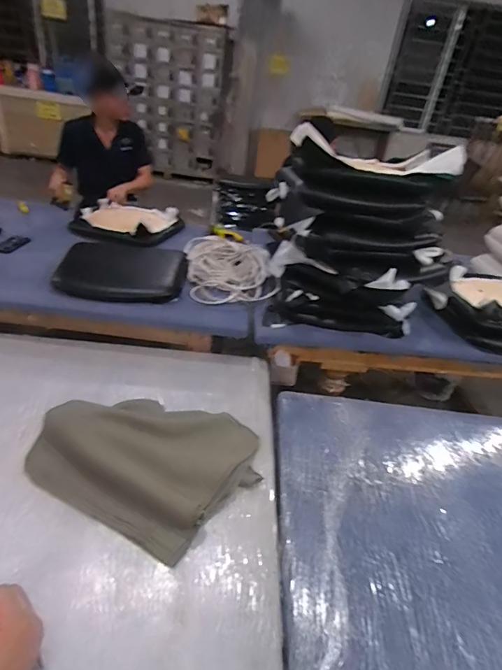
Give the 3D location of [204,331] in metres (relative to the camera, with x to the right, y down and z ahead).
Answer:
(-0.164, -0.014, 1.383)

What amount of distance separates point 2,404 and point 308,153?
3.827 ft

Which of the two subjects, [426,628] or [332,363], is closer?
[426,628]

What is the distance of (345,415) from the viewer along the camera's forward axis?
47.83 inches

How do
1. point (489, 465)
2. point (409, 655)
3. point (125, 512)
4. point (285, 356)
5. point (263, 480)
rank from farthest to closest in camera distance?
point (285, 356) → point (489, 465) → point (263, 480) → point (125, 512) → point (409, 655)

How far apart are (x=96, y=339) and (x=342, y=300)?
88.2 centimetres

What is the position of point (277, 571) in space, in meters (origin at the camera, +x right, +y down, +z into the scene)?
(0.055, 0.499, 0.826)

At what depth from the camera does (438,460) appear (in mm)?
1109

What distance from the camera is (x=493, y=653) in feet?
2.389

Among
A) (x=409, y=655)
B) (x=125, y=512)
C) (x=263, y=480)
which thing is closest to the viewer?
(x=409, y=655)

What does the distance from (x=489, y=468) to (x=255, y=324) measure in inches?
32.34

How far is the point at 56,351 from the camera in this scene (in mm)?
1349

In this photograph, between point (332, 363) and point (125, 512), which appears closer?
point (125, 512)

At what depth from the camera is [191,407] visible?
46.30 inches

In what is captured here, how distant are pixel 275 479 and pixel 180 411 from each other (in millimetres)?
321

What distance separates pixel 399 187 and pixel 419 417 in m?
0.746

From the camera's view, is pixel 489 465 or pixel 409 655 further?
pixel 489 465

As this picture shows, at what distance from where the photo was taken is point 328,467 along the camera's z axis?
1.044m

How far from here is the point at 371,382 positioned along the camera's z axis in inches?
96.34

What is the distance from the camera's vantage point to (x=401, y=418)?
1.239 m

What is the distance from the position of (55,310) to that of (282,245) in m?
0.835

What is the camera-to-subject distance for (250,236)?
215.9 cm

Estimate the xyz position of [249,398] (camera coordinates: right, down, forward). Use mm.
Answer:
(-5, 198, 1229)
